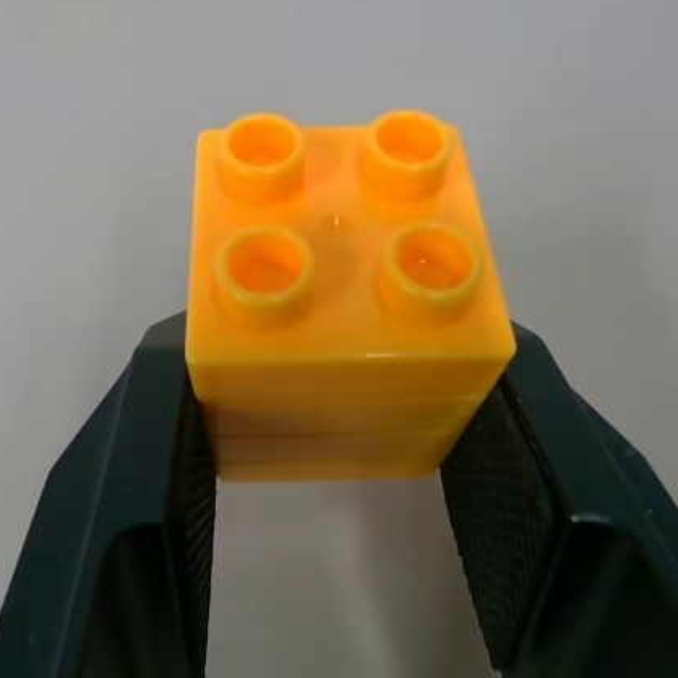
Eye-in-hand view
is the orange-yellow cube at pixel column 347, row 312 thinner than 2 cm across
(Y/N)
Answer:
N
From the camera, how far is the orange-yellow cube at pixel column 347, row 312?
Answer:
6.5 cm
